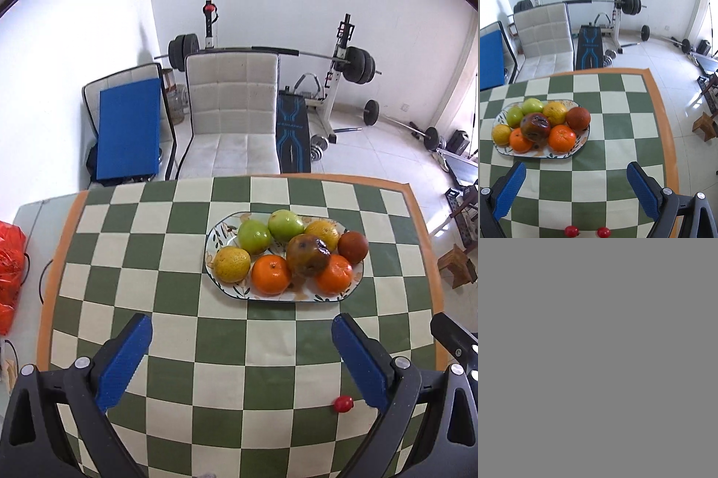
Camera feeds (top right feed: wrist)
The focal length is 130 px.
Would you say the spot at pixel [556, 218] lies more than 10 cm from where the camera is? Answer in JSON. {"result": true}
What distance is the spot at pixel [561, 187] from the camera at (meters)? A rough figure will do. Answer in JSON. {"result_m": 0.28}
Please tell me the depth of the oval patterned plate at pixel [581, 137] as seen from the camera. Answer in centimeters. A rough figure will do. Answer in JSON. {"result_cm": 32}
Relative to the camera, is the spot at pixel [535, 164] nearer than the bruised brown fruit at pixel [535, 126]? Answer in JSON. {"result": false}
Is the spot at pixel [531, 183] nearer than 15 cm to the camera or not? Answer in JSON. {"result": false}
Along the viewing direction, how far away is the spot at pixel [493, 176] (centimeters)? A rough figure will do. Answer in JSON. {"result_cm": 26}
